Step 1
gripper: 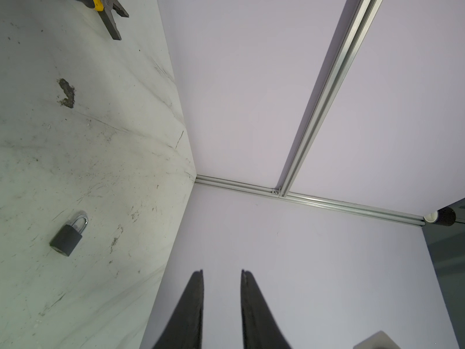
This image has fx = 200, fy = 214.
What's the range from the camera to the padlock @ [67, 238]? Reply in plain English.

The camera depth at the padlock @ [67, 238] is 250 millimeters.

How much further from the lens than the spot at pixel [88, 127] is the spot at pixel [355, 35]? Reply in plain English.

Behind the spot at pixel [88, 127], at a greater camera distance, sits the spot at pixel [355, 35], by 101 millimeters.

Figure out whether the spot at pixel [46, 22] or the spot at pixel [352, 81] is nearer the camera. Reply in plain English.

Between the spot at pixel [46, 22] and the spot at pixel [352, 81], the nearer to the camera turns out to be the spot at pixel [46, 22].

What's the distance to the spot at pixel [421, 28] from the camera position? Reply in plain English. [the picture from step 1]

Measured from the camera, the spot at pixel [421, 28] is 354 millimeters away.

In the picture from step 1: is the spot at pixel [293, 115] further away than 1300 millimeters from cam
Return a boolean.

False

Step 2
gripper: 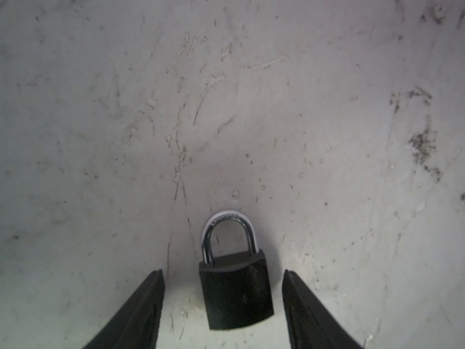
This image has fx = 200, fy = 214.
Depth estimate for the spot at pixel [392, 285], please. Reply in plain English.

The distance from the camera to the spot at pixel [392, 285] comes out to 111 millimeters.

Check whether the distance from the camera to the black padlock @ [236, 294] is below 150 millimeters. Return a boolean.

True

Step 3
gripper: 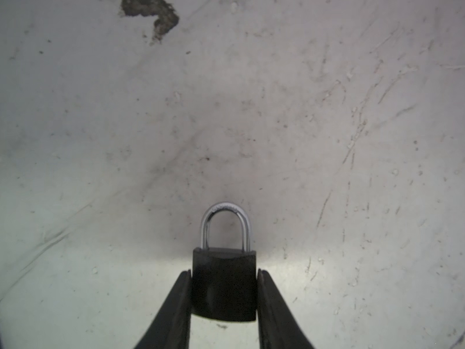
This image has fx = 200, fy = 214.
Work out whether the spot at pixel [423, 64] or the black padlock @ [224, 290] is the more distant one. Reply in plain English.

In this photo, of the spot at pixel [423, 64] and the black padlock @ [224, 290], the more distant one is the spot at pixel [423, 64].

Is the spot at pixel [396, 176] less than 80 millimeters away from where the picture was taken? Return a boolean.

False

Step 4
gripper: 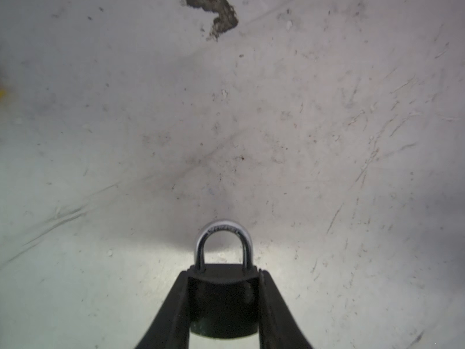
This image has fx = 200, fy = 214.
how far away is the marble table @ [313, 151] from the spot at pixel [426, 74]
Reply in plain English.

The 3D distance between the spot at pixel [426, 74] and the marble table @ [313, 151] comes to 88 millimeters.

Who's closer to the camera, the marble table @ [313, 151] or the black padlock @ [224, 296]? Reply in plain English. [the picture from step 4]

Between the marble table @ [313, 151] and the black padlock @ [224, 296], the one more in the foreground is the black padlock.

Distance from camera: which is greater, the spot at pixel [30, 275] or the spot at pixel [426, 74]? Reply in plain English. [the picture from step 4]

Of the spot at pixel [30, 275] and the spot at pixel [426, 74], the more remote from the camera is the spot at pixel [426, 74].

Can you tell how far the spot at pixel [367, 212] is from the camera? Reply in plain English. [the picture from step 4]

The estimated depth of the spot at pixel [367, 212] from the camera is 137 millimeters.

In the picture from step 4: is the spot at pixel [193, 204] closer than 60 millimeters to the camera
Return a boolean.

False

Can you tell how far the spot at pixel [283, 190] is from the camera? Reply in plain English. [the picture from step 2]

The z-distance from the camera to the spot at pixel [283, 190] is 101 millimeters.

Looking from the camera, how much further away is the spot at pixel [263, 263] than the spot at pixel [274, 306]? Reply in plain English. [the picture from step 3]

The camera's distance to the spot at pixel [263, 263] is greater than its distance to the spot at pixel [274, 306] by 49 millimeters.

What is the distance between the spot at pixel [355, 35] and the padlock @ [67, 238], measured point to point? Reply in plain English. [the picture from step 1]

The straight-line distance between the spot at pixel [355, 35] and the padlock @ [67, 238] is 560 millimeters.

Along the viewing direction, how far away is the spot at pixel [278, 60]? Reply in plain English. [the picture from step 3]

From where the picture was taken, the spot at pixel [278, 60] is about 108 millimeters away.

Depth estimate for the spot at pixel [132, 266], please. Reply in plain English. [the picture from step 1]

Measured from the camera, the spot at pixel [132, 266] is 447 millimeters away.

